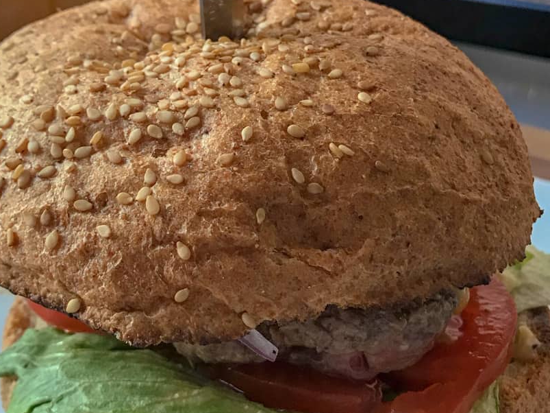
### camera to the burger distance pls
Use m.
~0.241 metres

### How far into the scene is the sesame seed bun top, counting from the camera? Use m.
~0.247 metres

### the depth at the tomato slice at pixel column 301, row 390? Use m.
~0.263 metres

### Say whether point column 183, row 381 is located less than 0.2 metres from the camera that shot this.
no

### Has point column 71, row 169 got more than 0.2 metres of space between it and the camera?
yes

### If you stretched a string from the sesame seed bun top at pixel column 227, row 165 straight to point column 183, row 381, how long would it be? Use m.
~0.045 metres

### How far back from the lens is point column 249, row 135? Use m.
~0.249 metres

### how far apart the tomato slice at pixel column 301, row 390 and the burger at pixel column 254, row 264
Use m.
~0.034 metres

